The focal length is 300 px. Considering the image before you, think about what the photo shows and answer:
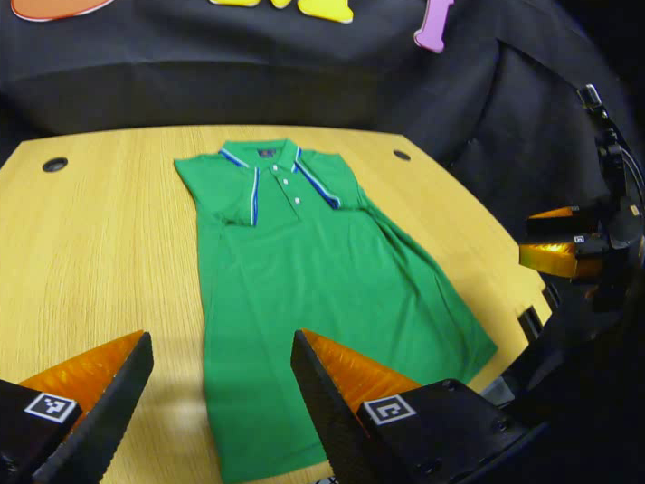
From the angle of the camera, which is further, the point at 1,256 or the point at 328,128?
the point at 328,128

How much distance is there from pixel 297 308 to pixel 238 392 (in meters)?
0.121

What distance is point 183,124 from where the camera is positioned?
551mm

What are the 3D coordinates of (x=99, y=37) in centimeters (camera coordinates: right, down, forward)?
(-38.5, -46.0, 29.3)

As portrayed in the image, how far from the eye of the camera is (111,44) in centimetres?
32.2

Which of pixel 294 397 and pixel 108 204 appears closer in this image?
pixel 294 397

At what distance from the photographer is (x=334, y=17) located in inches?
18.95

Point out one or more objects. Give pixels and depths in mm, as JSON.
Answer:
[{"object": "worktop", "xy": [69, 253], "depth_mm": 245}]

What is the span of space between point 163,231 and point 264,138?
38.1 cm

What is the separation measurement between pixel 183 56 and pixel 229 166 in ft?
0.984

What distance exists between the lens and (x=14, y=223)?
9.01 inches

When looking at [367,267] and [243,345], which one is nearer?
[243,345]

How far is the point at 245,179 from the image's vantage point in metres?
0.456

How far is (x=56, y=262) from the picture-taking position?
22.9 cm

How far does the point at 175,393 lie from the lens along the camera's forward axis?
0.202m

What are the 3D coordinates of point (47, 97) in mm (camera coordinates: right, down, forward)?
(-536, -348, 316)

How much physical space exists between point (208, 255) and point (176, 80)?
0.453 meters

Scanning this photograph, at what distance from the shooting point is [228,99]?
0.552m
